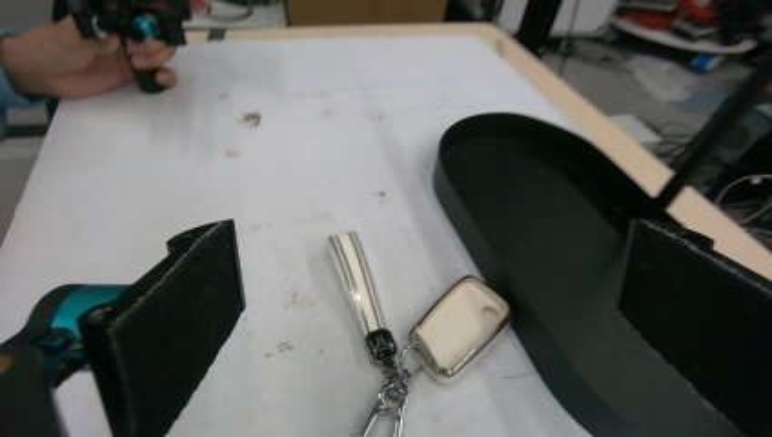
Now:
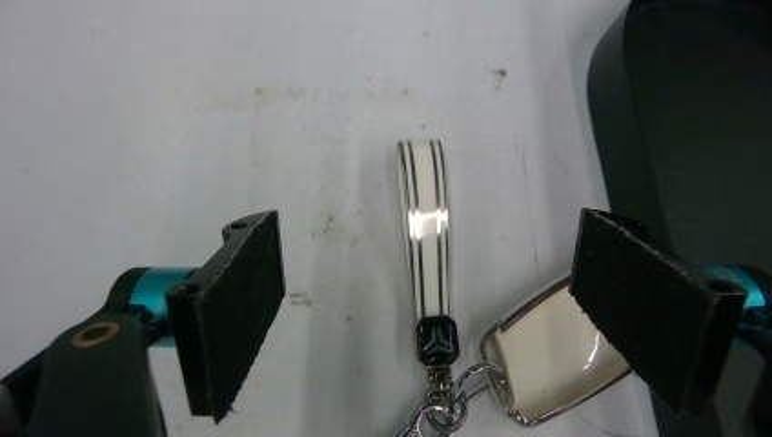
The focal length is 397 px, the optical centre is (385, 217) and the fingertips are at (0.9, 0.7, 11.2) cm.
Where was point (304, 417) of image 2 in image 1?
[303, 422]
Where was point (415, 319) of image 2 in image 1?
[363, 336]
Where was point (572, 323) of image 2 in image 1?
[462, 313]
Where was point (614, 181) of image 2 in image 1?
[464, 235]
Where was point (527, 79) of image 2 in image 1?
[398, 194]
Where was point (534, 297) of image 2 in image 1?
[433, 303]
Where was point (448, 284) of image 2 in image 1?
[380, 311]
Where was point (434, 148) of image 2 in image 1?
[351, 236]
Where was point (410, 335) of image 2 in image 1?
[363, 348]
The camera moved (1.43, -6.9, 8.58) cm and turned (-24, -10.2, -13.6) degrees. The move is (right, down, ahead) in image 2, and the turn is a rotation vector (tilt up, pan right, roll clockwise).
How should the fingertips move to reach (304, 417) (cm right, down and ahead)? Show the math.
In image 1: (303, 422)
Lens distortion: small
Without the rotation = (303, 422) rotated by (24, 10.2, 13.6) degrees = (358, 225)
Disparity in y = 225 - 417 = -192 px
Pixels from centre = 225 - 217 = 8 px
Depth = (focal length * move down - pixels from centre * move ahead) / disparity = (397 * (-6.9) - 8 * 8.58) / (-192) = (-2739.3 - 68.64) / (-192) = -2807.94 / (-192) = 14.6 cm
Right of the camera = (x - centre x) * depth / focal length = (304 - 385) * 14.6 / 397 = -3.0 cm
Down from the camera = (y - centre y) * depth / focal length = (417 - 217) * 14.6 / 397 = 7.4 cm
From the fingertips = (right, down, depth) - fingertips = (-3.0, 7.4, 14.6) - (0.9, 0.7, 11.2) = (-3.9, 6.7, 3.4) cm
Between the fingers? no
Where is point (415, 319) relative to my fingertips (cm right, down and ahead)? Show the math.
In image 1: (363, 336)
Lens distortion: small
Without the rotation = (363, 336) rotated by (24, 10.2, 13.6) degrees = (427, 167)
Disparity in y = 167 - 319 = -152 px
Pixels from centre = 167 - 217 = -50 px
Depth = (focal length * move down - pixels from centre * move ahead) / disparity = (397 * (-6.9) - (-50) * 8.58) / (-152) = (-2739.3 - (-429)) / (-152) = -2310.3 / (-152) = 15.2 cm
Right of the camera = (x - centre x) * depth / focal length = (415 - 385) * 15.2 / 397 = 1.1 cm
Down from the camera = (y - centre y) * depth / focal length = (319 - 217) * 15.2 / 397 = 3.9 cm
From the fingertips = (right, down, depth) - fingertips = (1.1, 3.9, 15.2) - (0.9, 0.7, 11.2) = (0.2, 3.2, 4.0) cm
Between the fingers? no
